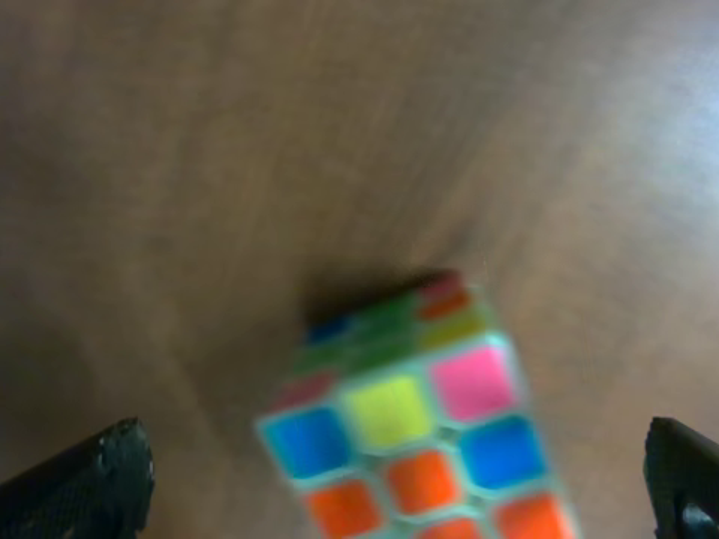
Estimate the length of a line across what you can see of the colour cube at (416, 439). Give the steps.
Real span ≈ 5.4 cm
Opposite edges: (291, 483), (524, 402)
Span in pixels = √((524 - 291)² + (483 - 402)²) = 247 px
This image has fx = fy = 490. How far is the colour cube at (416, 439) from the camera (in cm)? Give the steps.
Depth = focal length · real span / span in pixels = 490 · 5.4 / 247 = 10.7 cm
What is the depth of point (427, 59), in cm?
14.0
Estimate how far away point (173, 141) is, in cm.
14.9
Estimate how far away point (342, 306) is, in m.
0.159
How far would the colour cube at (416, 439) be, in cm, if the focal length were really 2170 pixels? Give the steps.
Depth = focal length · real span / span in pixels = 2170 · 5.4 / 247 = 47.4 cm
